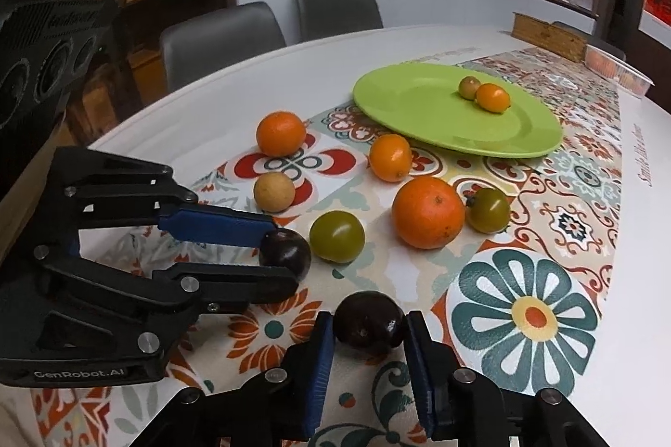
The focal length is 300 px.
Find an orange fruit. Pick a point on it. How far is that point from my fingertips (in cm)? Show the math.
Where the fingertips would meet: at (371, 321), depth ≈ 12.9 cm
Orange fruit: at (427, 210), depth ≈ 14.5 cm
Ahead = object depth - fingertip depth = 14.5 - 12.9 = 1.6 cm
Right of the fingertips ≈ 2.8 cm
Down from the fingertips ≈ -5.1 cm
Total distance = √(ahead² + right² + down²) = √(1.6² + 2.8² + (-5.1)²) = 6.0 cm
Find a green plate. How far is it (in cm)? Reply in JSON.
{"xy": [411, 97], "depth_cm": 28.7}
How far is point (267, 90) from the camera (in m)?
0.32
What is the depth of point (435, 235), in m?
0.15
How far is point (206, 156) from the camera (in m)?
0.23
